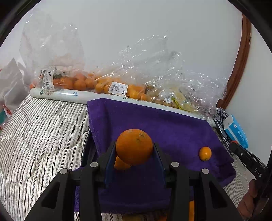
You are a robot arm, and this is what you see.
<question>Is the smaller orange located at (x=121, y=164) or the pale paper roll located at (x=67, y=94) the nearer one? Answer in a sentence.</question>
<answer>From the camera's viewpoint, the closer of the smaller orange located at (x=121, y=164) and the pale paper roll located at (x=67, y=94) is the smaller orange.</answer>
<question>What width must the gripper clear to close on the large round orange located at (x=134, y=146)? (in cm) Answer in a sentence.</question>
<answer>From the image, the width of the large round orange located at (x=134, y=146) is estimated at 4.0 centimetres.</answer>
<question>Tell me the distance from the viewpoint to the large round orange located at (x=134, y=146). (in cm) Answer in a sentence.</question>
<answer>The distance between the lens and the large round orange located at (x=134, y=146) is 10.3 centimetres.</answer>
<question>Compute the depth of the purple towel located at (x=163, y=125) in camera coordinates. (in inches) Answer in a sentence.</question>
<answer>Along the camera's viewing axis, the purple towel located at (x=163, y=125) is 10.0 inches out.</answer>
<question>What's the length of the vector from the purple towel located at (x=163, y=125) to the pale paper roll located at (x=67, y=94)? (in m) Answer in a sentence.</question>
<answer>The distance separating the purple towel located at (x=163, y=125) and the pale paper roll located at (x=67, y=94) is roughly 0.255 metres.</answer>
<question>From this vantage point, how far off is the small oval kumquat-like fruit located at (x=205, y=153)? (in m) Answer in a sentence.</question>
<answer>The distance between the lens and the small oval kumquat-like fruit located at (x=205, y=153) is 0.187 metres.</answer>
